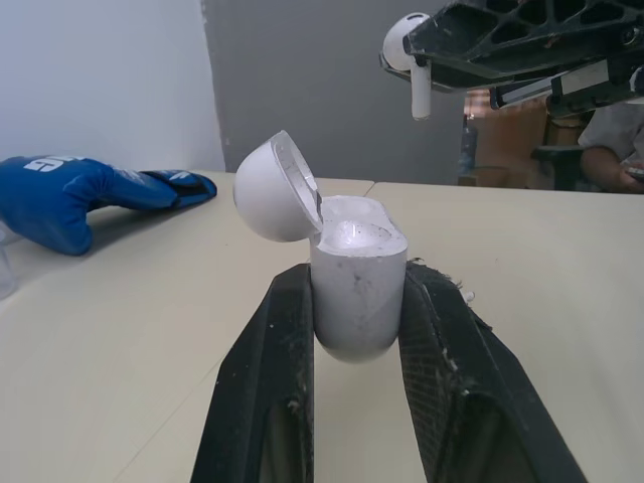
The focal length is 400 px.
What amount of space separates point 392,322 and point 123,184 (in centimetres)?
50.2

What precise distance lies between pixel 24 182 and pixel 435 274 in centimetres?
51.3

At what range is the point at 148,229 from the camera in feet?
1.689

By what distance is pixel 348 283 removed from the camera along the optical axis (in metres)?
0.078

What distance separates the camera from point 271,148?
0.082 meters

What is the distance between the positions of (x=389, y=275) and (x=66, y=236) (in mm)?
464

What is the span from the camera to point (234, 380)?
0.062m

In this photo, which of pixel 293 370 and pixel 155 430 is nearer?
pixel 293 370

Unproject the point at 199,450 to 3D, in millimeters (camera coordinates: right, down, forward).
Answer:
(-17, 29, 54)

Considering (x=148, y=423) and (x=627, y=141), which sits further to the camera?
(x=627, y=141)

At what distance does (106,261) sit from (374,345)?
43.5cm

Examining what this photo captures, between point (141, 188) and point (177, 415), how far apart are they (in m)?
0.372

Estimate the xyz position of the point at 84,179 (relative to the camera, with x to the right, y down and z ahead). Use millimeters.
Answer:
(-272, -69, 448)

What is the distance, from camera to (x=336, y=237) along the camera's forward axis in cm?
8.1

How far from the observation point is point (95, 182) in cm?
45.8

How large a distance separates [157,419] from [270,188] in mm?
209

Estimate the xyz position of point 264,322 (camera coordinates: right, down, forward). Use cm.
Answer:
(-1.0, 1.5, 7.1)

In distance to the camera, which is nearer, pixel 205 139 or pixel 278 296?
pixel 278 296

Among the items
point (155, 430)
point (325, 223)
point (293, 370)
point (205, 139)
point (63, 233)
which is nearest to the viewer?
point (293, 370)

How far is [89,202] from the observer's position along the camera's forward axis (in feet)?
1.523

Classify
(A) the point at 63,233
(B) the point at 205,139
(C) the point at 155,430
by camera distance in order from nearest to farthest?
(C) the point at 155,430
(A) the point at 63,233
(B) the point at 205,139

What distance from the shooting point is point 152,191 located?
0.540 meters

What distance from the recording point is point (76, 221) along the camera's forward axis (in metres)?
0.443
